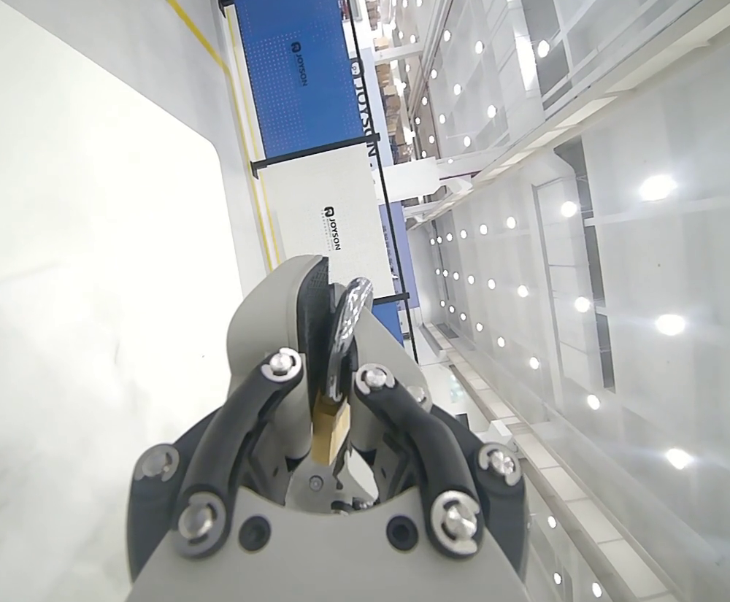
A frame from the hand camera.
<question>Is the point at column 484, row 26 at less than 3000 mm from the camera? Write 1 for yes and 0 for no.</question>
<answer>0</answer>
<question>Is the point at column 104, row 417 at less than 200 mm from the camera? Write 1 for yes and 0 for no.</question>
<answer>0</answer>
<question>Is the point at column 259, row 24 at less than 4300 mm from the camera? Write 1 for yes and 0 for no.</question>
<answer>1</answer>
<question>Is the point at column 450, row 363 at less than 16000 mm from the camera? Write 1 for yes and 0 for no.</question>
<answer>1</answer>
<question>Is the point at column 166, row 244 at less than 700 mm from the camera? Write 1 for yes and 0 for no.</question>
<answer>1</answer>
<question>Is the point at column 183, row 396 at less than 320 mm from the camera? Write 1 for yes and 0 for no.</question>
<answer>0</answer>
